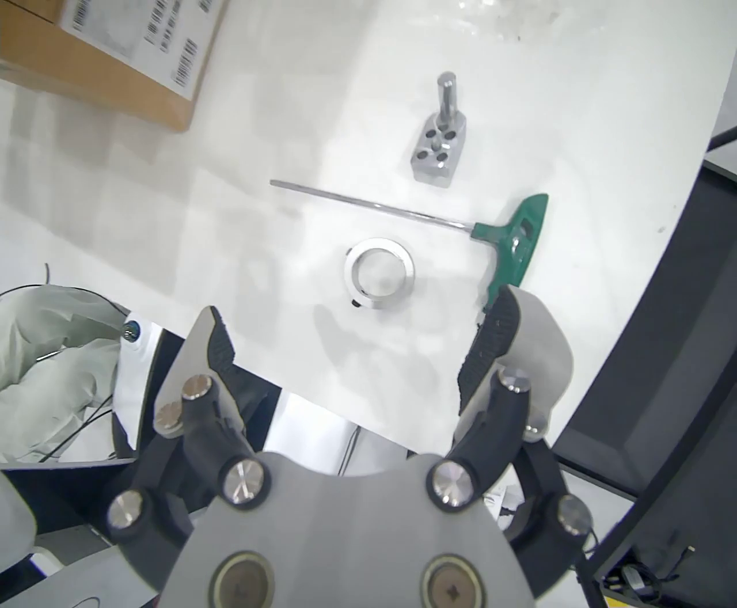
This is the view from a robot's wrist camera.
- depth of point column 113, row 484: 461 mm
- point column 577, row 138 distance to camera: 155 mm
- point column 517, row 418 depth estimate: 70 mm
- point column 332, row 49 depth: 184 mm
